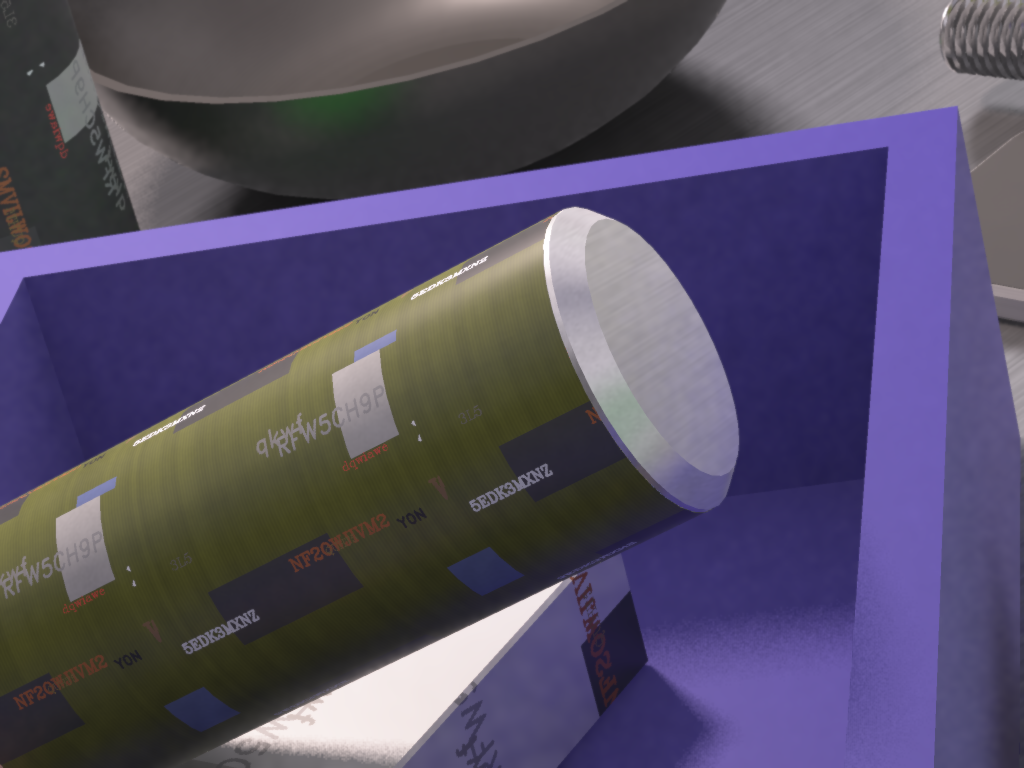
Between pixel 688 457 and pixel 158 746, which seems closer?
pixel 688 457

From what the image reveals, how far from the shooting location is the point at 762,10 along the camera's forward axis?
92.7cm

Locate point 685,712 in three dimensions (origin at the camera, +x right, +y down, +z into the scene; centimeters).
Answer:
(3.2, 6.0, 65.4)

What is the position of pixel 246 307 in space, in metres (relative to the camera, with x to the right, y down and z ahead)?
(-0.053, -0.015, 0.707)

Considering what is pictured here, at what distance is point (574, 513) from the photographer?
55.2 cm

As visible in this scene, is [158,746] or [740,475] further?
[740,475]

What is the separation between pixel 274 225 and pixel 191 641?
0.150 meters

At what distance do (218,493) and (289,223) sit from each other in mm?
143

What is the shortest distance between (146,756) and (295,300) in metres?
0.139

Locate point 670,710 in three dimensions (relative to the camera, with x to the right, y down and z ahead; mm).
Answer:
(29, 60, 656)

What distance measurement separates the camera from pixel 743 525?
0.705 m

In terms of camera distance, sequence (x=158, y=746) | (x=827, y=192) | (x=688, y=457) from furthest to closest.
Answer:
1. (x=827, y=192)
2. (x=158, y=746)
3. (x=688, y=457)

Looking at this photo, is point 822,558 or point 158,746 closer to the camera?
point 158,746

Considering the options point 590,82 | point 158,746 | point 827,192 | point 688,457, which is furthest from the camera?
point 590,82

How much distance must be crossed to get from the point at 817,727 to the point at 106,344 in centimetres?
17.1

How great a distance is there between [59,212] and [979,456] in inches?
10.80

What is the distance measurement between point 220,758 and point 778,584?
12.3 cm

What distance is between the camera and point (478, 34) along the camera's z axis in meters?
0.945

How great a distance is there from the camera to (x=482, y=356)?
21.62 inches

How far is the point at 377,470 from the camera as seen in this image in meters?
0.556

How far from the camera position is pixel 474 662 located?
62.8 cm

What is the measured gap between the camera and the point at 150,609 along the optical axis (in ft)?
1.881

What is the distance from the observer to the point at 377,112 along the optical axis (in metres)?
0.814
